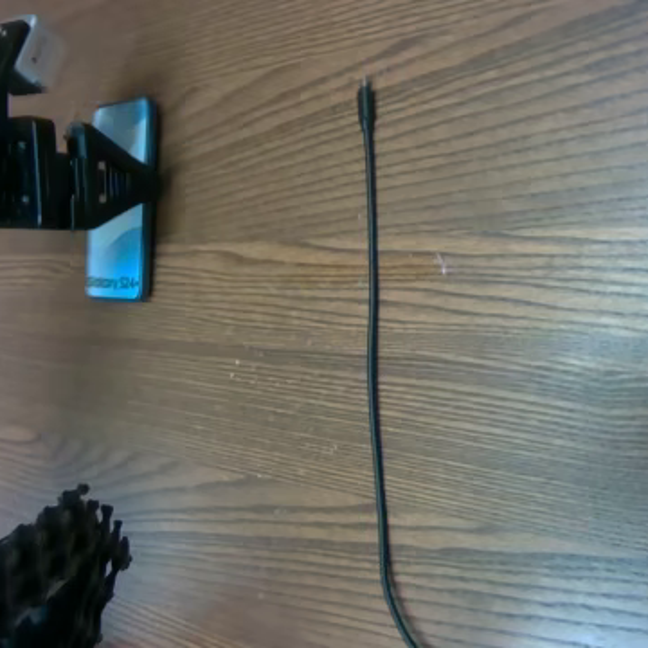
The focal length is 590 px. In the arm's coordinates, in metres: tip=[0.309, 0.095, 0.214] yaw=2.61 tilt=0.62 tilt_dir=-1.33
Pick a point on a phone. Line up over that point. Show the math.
Phone: pixel (117, 240)
Going straight down, the gripper lands at: (610, 390)
Gap right in the image ≈ -0.365 m
Gap up in the image ≈ 0.098 m
Image right, in the arm's axes = (cos(yaw), sin(yaw)) = (cos(2.61), sin(2.61)) = (-0.862, 0.507)
Image up, in the arm's axes = (-sin(yaw), cos(yaw)) = (-0.507, -0.862)
Move = gap right × image right + gap up × image up = -0.365 × (-0.862, 0.507) + 0.098 × (-0.507, -0.862) = (0.265, -0.270) m
New position = tip + move = (0.309, 0.095) + (0.265, -0.270) = (0.574, -0.175) m
Distance to move = √(0.265² + (-0.270)²) = 0.378 m
Lined up before moving (within 0.02 m)? 0.378 ≥ 0.02, so no
